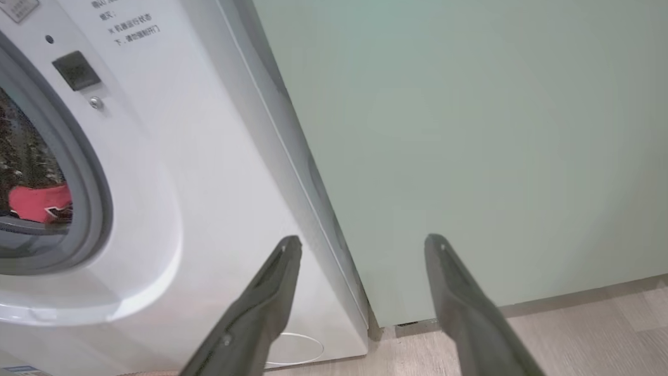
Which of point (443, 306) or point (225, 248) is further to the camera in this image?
point (225, 248)

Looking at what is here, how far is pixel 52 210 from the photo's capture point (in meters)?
0.416

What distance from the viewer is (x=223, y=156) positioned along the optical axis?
25.4 centimetres

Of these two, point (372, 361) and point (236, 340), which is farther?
point (372, 361)

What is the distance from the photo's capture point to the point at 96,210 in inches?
12.40

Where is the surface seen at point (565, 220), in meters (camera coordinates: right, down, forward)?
(0.251, 0.034, 0.312)

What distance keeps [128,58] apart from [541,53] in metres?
0.277

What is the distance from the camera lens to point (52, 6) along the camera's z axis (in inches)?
8.38

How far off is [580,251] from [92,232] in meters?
0.547

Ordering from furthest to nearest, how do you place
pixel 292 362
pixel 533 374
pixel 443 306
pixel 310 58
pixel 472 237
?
1. pixel 292 362
2. pixel 472 237
3. pixel 310 58
4. pixel 443 306
5. pixel 533 374

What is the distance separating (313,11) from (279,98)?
0.067m

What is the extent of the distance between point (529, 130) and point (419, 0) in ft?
0.455

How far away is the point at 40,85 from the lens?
0.815 ft

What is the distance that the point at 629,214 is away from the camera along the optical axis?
0.308 meters

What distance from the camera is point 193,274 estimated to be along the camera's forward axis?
0.342 metres

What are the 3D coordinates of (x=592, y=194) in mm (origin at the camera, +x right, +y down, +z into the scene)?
(263, 6, 292)

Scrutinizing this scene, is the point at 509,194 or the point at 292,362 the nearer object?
the point at 509,194

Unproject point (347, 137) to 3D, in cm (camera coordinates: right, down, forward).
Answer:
(1.2, -4.0, 25.9)

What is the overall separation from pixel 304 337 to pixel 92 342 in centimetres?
30.3

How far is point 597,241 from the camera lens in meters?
0.332

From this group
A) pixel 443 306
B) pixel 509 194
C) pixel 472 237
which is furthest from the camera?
pixel 472 237

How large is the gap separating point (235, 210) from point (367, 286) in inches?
7.41

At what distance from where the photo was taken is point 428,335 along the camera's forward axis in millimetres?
500
